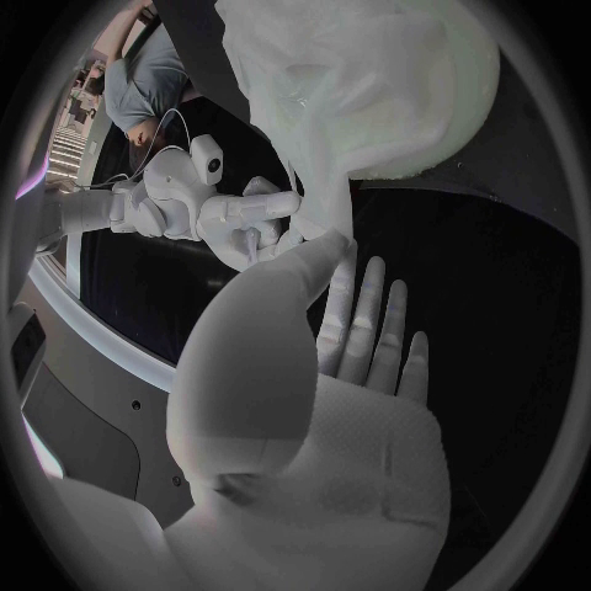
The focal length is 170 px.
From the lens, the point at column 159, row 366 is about 1089 mm away.
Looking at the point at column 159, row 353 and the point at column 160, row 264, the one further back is the point at column 159, row 353.
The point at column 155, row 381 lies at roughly 993 mm from the camera.
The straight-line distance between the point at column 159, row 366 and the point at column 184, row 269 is 747 mm.
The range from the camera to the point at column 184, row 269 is 988 mm.
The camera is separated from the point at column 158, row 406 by 891 mm.
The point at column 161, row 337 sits 1093 mm from the camera.
